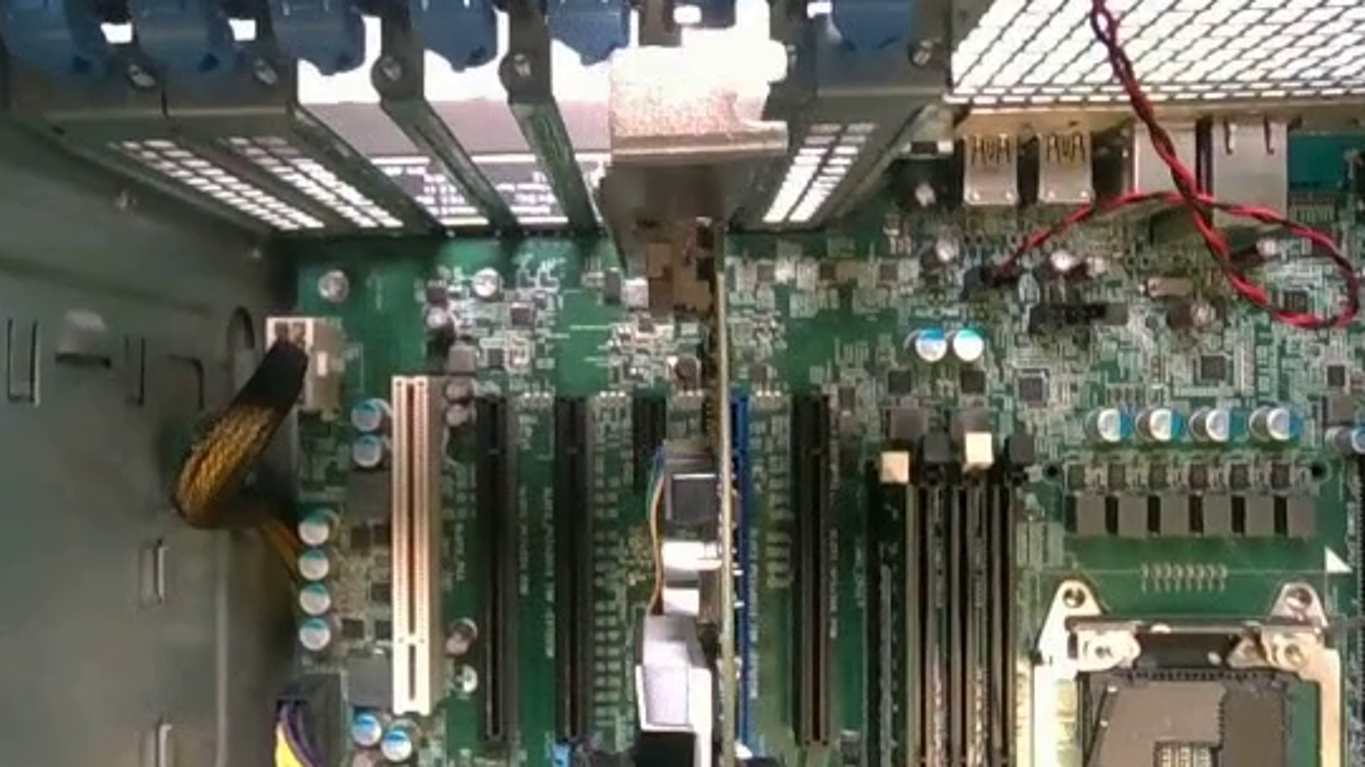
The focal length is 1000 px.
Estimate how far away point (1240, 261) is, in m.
0.247
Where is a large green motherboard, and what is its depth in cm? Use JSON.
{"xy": [1007, 349], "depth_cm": 25.7}
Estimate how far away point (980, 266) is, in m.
0.245
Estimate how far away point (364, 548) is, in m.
0.265
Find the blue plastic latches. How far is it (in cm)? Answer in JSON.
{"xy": [455, 8], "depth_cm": 14.3}
